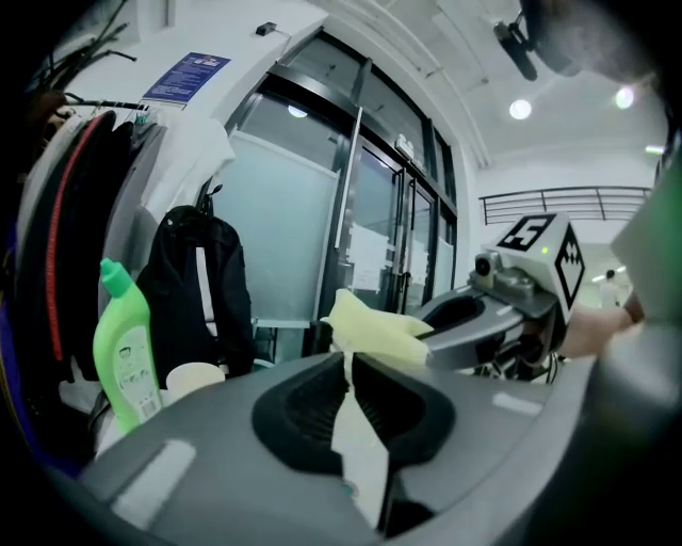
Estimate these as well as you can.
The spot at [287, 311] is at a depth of 1.071 m.
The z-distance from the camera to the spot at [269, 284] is 0.994 m.
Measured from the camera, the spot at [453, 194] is 2.833 m away.
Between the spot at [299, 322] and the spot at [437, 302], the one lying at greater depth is the spot at [299, 322].
